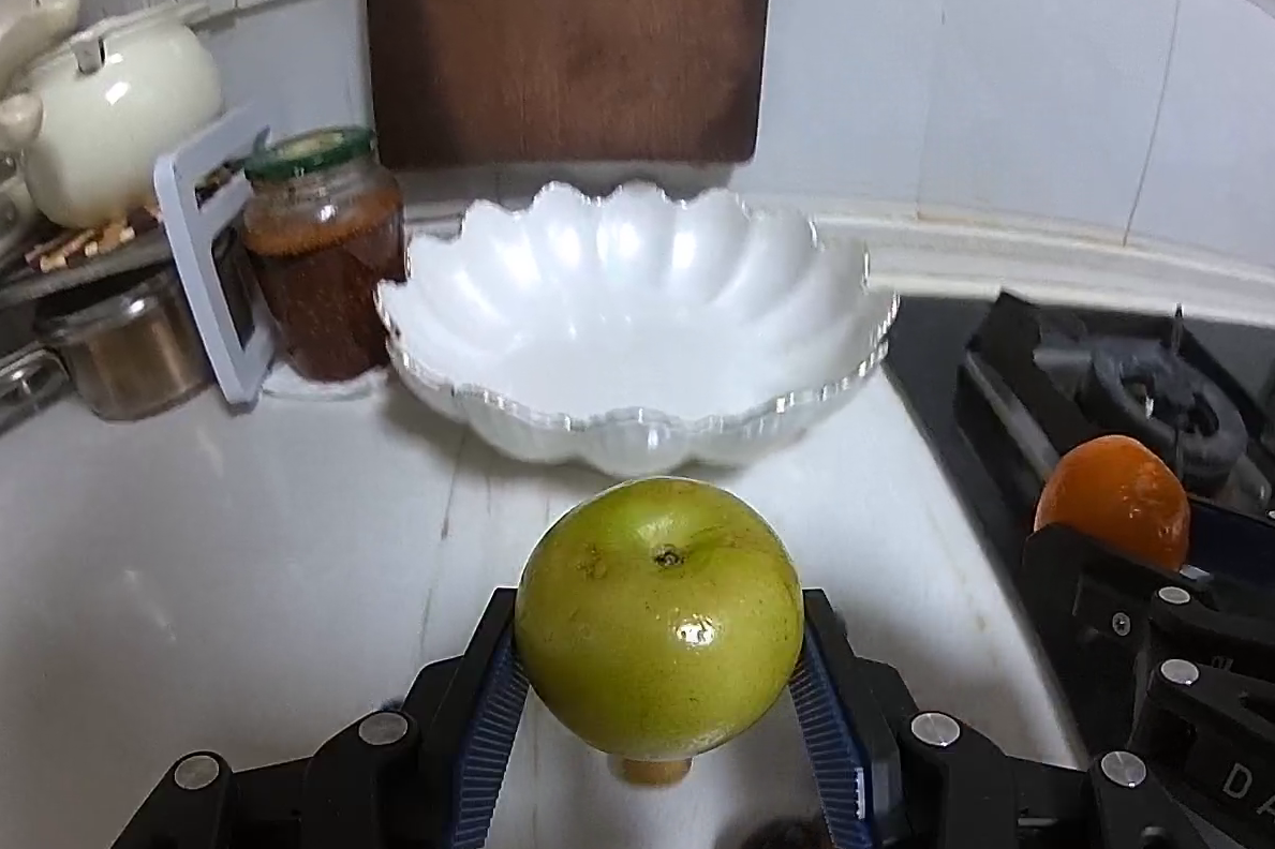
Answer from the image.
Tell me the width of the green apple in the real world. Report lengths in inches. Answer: approx. 1.7 inches
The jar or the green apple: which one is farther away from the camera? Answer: the jar
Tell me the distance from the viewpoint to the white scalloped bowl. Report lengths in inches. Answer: approx. 16.3 inches
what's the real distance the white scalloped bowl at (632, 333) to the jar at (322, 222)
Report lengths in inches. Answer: approx. 7.9 inches
